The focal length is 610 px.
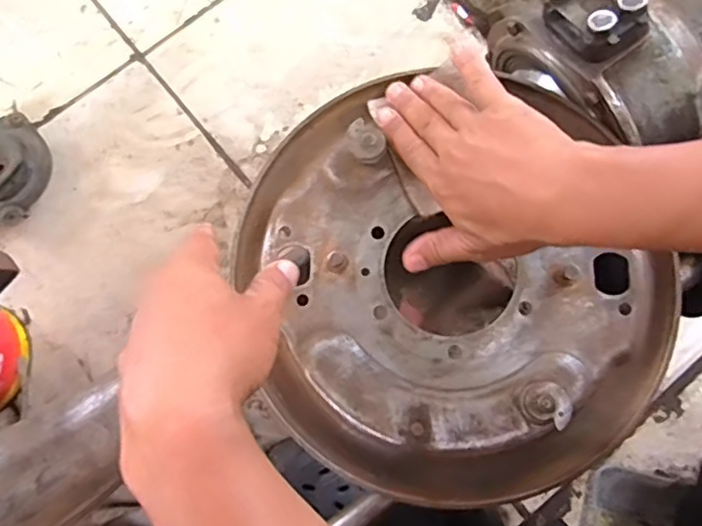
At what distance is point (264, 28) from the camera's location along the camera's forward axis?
87.2cm

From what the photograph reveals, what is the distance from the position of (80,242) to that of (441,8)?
1.970ft

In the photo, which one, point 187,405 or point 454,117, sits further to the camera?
point 454,117

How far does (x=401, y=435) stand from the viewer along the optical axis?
40.7cm

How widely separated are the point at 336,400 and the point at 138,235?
50.0 cm

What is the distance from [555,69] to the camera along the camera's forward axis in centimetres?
45.9

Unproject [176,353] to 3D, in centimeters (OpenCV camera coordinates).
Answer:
(-7.5, 3.9, 26.4)

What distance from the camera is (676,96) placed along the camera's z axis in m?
0.449

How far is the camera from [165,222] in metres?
0.822

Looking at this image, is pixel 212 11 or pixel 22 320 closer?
pixel 22 320

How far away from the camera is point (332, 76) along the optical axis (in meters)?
0.853

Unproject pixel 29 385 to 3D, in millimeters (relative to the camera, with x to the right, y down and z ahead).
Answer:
(-396, 151, 762)

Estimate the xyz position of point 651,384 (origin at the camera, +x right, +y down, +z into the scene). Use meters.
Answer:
(0.202, 0.082, 0.413)

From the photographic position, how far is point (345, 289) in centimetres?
43.1

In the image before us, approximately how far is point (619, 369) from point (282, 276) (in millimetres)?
237

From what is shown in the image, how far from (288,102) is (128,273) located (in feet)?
1.042

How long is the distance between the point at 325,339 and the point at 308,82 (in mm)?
533

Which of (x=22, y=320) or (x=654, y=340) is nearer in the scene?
(x=654, y=340)

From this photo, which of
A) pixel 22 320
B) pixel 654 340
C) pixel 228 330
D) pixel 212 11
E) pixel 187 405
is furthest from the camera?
pixel 212 11

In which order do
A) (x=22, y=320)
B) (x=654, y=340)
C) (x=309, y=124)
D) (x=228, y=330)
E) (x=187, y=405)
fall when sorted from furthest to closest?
1. (x=22, y=320)
2. (x=309, y=124)
3. (x=654, y=340)
4. (x=228, y=330)
5. (x=187, y=405)

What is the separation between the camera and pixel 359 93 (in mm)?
468

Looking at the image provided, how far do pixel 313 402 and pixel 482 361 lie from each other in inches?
4.70

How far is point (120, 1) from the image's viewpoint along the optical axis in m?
0.889
